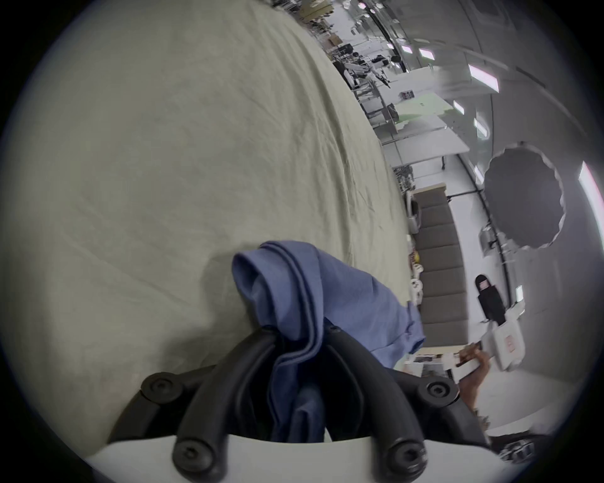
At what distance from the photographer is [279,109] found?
0.144 m

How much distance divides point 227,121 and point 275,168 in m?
0.050

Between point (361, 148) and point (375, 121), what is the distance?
439.5cm

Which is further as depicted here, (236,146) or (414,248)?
(414,248)

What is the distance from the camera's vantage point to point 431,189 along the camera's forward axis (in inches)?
43.47

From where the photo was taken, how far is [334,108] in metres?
0.284

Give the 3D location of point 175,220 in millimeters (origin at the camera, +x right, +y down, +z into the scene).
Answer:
(-57, -10, 67)

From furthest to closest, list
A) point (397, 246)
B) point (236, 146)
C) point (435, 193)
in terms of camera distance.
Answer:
point (435, 193) > point (397, 246) > point (236, 146)

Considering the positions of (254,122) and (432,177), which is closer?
(254,122)

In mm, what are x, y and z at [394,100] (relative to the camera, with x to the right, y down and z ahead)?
(2739, -4194, 3691)

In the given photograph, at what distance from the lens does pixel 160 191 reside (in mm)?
62

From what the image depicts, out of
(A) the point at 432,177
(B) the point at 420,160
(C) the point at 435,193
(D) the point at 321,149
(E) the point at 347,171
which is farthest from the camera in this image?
(A) the point at 432,177

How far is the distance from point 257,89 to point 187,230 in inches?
5.77

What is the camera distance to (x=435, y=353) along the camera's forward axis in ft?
2.219

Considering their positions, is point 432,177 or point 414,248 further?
point 432,177

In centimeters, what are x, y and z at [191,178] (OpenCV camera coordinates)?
(-5.6, -3.2, 7.5)

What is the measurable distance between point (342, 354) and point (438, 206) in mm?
1391

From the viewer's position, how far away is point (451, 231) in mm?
915

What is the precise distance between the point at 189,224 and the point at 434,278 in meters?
1.222

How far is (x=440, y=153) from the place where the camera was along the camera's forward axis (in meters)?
2.005

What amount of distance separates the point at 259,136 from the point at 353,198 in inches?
6.98

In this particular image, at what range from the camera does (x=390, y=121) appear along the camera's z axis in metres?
2.948

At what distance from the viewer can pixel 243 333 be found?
85 mm
